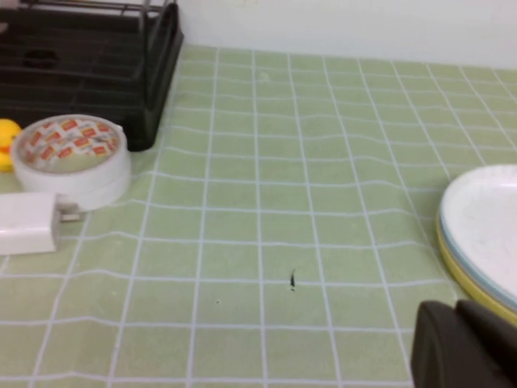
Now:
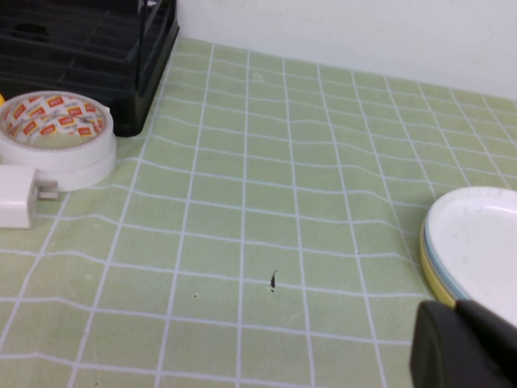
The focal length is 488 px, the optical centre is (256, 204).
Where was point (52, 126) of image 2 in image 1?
[69, 149]
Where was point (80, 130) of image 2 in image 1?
[95, 150]
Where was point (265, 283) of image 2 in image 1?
[285, 283]
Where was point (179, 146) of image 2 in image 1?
[191, 155]
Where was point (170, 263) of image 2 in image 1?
[191, 272]
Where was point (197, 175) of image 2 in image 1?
[211, 182]
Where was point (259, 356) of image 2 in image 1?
[284, 355]
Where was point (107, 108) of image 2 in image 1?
[120, 127]
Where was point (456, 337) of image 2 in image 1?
on the gripper
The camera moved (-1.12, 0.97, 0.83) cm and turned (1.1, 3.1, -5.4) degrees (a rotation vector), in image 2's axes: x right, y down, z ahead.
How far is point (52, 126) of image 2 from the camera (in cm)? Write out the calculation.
Same point in image 1: (69, 149)
Lens distortion: small
With the camera's turn undone = (69, 149) rotated by (-1.1, -3.1, 5.4) degrees = (44, 138)
Shift in y = 138 - 126 = 12 px
Pixels from centre = 138 - 204 = -66 px
Depth = (focal length * move down - pixels from centre * move ahead) / shift = (488 * 0.97 - (-66) * 0.83) / 12 = (473.36 - (-54.78)) / 12 = 528.14 / 12 = 44.0 cm
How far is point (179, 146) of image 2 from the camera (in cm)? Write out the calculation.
Same point in image 1: (191, 155)
Lens distortion: small
With the camera's turn undone = (191, 155) rotated by (-1.1, -3.1, 5.4) degrees = (169, 157)
Shift in y = 157 - 146 = 11 px
Pixels from centre = 157 - 204 = -47 px
Depth = (focal length * move down - pixels from centre * move ahead) / shift = (488 * 0.97 - (-47) * 0.83) / 11 = (473.36 - (-39.01)) / 11 = 512.37 / 11 = 46.6 cm
